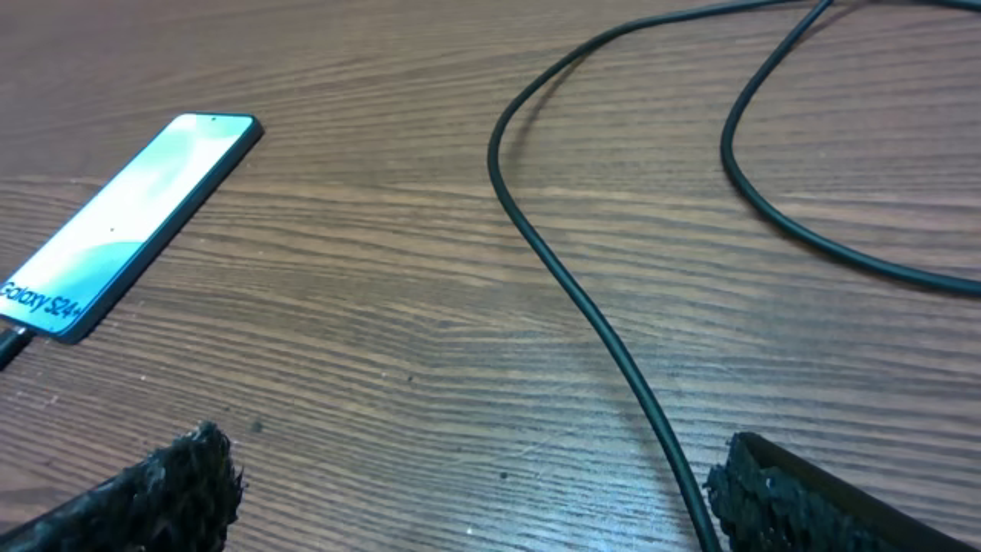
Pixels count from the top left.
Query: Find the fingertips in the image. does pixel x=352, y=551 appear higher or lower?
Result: lower
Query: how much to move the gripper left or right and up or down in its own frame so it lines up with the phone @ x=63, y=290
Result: left: 20.9 cm, down: 3.7 cm
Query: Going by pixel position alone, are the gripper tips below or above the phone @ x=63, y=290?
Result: below
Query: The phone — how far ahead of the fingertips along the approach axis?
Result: 14.4 cm
